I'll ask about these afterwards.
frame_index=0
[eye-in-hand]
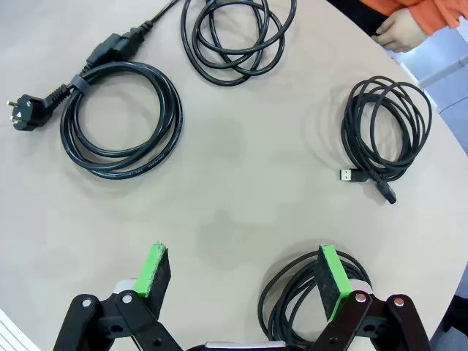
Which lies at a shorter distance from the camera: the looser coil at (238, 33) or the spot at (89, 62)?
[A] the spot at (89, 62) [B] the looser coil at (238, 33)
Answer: A
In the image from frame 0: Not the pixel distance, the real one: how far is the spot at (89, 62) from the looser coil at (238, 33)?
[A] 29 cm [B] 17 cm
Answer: B
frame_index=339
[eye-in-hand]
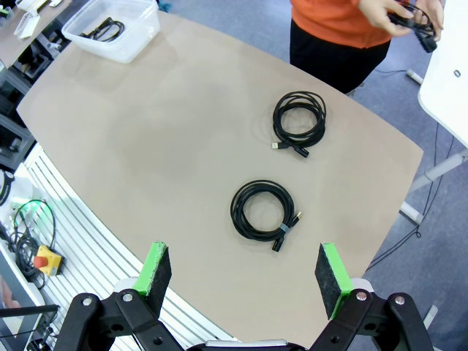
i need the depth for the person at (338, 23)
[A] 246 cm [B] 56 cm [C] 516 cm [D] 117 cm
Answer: B
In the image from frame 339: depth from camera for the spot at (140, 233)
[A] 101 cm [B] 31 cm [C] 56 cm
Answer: C
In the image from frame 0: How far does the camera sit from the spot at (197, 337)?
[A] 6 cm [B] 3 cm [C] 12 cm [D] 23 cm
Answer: D
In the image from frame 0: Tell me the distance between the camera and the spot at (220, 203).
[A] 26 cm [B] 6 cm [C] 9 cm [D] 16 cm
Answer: A
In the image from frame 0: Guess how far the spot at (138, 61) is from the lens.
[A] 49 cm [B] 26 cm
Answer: B
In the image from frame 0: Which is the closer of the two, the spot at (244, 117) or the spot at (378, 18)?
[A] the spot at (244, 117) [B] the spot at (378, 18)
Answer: A
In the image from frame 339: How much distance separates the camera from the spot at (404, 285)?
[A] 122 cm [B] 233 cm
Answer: A
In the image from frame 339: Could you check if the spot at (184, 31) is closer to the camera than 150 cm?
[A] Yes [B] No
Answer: A
